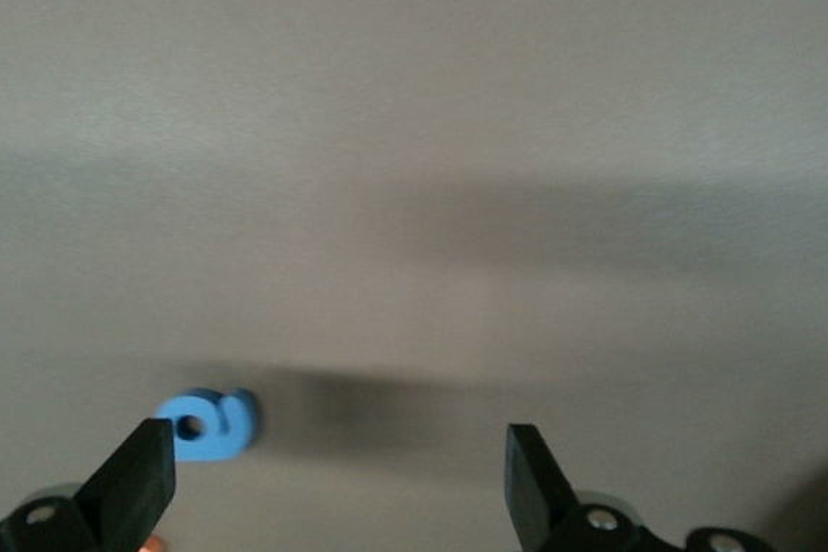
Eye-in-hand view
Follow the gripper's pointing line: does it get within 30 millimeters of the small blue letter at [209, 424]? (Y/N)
N

